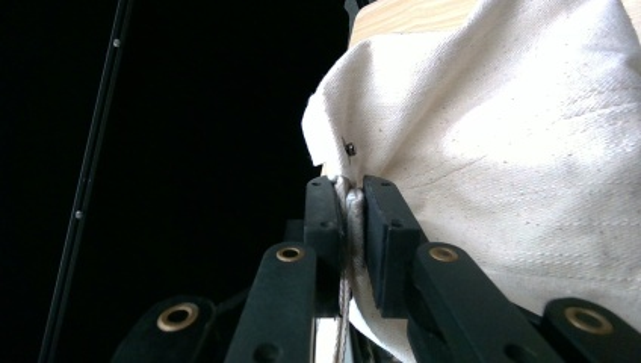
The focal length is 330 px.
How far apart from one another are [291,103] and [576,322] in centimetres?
136.1

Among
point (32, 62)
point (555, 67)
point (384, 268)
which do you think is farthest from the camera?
point (32, 62)

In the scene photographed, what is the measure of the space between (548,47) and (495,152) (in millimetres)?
48

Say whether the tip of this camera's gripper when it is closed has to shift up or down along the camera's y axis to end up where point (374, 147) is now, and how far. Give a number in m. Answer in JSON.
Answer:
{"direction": "up", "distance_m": 0.023}

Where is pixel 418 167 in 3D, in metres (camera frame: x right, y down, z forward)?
(0.050, -0.007, 0.166)

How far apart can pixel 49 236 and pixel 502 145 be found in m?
1.197

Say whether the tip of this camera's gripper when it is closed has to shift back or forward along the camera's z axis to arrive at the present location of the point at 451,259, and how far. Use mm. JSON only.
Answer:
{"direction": "back", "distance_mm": 43}

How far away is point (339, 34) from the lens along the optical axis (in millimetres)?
1483

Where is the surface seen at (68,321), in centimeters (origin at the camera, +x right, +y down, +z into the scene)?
(-75.5, 42.1, 98.0)

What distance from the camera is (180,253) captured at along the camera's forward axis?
115.2 centimetres

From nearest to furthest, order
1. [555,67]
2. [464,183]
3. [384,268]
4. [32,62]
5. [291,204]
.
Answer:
[384,268]
[555,67]
[464,183]
[32,62]
[291,204]

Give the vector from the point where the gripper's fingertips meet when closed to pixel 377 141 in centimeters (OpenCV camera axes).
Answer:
(1.8, -2.5, 4.3)

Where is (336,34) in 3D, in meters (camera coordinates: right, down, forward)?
(0.074, -0.663, 1.477)

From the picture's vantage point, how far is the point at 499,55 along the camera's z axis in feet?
0.492

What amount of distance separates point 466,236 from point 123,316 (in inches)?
48.04

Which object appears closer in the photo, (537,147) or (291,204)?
(537,147)

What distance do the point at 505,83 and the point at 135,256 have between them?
1.187 metres

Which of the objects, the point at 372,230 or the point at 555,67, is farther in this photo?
the point at 555,67

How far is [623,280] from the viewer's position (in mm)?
111

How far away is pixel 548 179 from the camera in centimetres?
13.5

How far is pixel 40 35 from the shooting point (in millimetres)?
923

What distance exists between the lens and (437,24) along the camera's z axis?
57.0 centimetres

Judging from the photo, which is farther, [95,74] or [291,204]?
[291,204]

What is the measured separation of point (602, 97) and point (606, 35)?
0.024m

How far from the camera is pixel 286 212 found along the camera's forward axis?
137.3 cm

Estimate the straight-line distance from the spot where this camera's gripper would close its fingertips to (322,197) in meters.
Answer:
0.020

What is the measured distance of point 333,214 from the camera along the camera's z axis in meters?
0.086
